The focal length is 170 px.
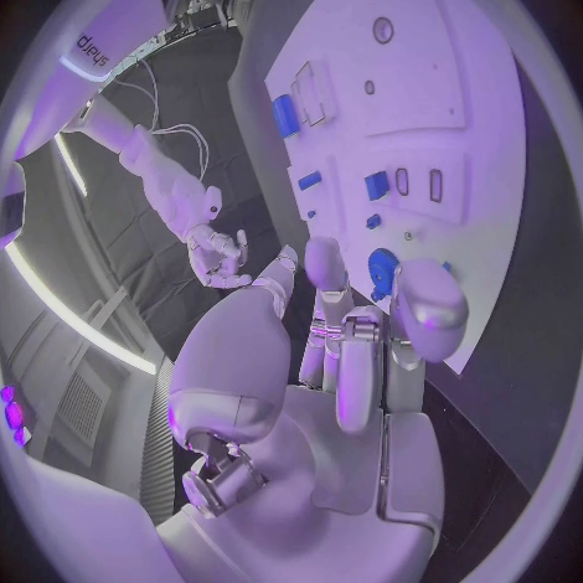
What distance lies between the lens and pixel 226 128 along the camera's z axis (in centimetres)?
77.0

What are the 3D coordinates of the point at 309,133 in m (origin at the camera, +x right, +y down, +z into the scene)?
(0.029, -0.210, 0.235)

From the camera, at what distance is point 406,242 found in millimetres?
176

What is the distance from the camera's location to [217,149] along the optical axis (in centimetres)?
80.8

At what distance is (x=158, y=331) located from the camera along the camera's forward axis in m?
1.030

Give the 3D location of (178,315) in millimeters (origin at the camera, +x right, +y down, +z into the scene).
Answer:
(-815, 139, 1059)

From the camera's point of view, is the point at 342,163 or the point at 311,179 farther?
the point at 311,179

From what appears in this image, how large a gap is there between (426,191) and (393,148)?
48mm

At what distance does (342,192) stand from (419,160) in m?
0.144

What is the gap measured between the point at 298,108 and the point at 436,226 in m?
0.239

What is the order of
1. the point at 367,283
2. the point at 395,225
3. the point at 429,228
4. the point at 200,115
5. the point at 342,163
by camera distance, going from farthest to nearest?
the point at 200,115 > the point at 367,283 > the point at 342,163 > the point at 395,225 > the point at 429,228

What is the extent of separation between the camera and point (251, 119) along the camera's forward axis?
413 millimetres

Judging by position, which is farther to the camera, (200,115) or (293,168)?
(200,115)

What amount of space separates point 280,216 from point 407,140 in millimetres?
543

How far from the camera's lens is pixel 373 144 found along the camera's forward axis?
0.148 metres

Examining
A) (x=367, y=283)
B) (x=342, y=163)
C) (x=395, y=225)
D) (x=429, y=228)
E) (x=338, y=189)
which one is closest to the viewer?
(x=429, y=228)

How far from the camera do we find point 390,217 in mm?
183

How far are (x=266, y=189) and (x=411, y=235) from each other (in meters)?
0.597

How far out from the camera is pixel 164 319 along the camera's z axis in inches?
40.26

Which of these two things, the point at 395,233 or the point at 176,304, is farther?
the point at 176,304

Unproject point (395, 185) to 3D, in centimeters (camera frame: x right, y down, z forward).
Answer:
(11.0, -9.1, 14.8)

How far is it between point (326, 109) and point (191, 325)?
4.241ft

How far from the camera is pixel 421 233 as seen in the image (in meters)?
0.150
